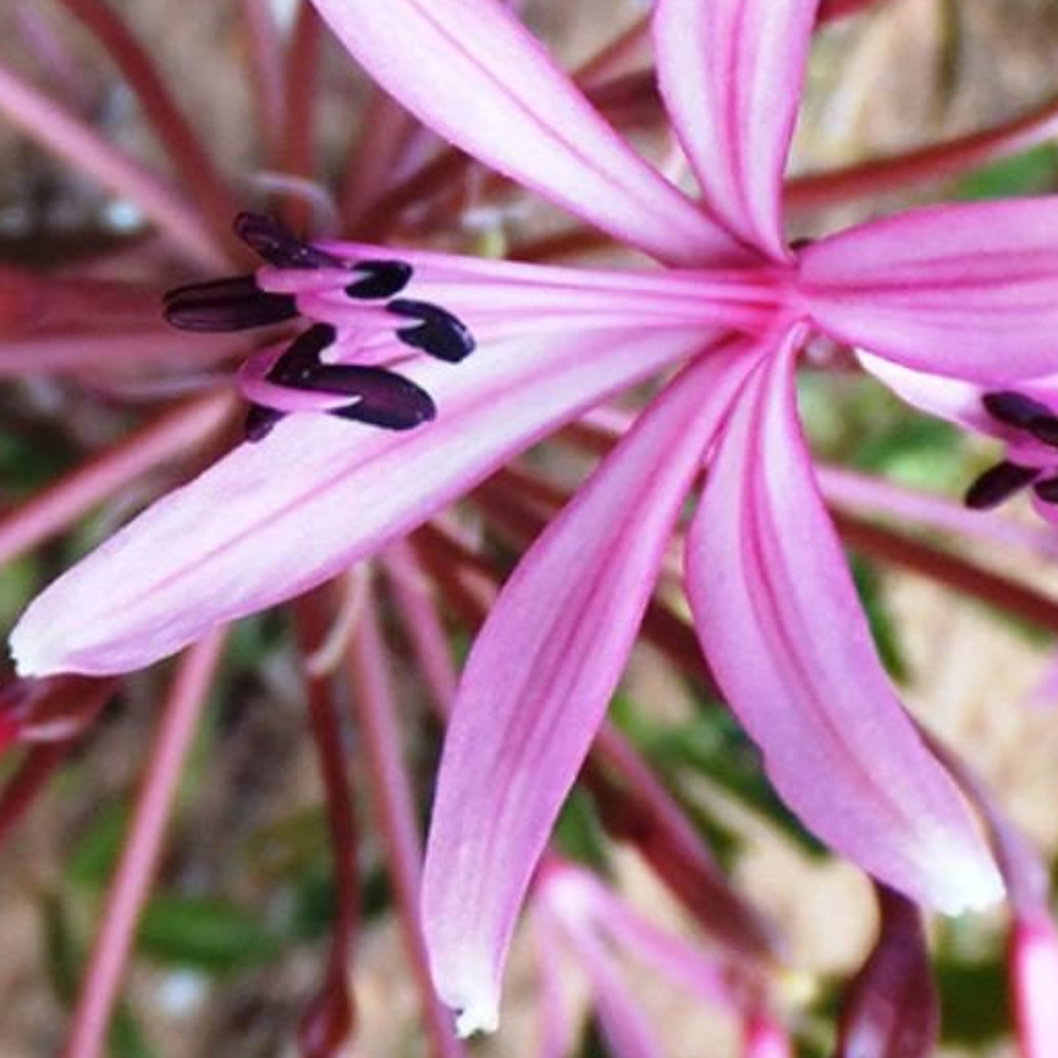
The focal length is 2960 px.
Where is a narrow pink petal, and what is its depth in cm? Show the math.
Location: (315, 503)
Endpoints: (17, 658), (680, 329)
Size in pixels = sqrt((680 - 17)**2 + (658 - 329)**2) = 740 px
True size ~ 3.6 cm
Depth = focal length * true size / size in pixels = 2960 * 3.6 / 740 = 14.4 cm
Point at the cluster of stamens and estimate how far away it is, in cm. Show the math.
Location: (327, 337)
Endpoints: (187, 284), (463, 358)
Size in pixels = sqrt((463 - 187)**2 + (358 - 284)**2) = 286 px
True size ~ 1.4 cm
Depth = focal length * true size / size in pixels = 2960 * 1.4 / 286 = 14.5 cm
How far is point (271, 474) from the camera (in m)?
0.145
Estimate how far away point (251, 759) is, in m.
0.323
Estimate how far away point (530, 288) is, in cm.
15.3
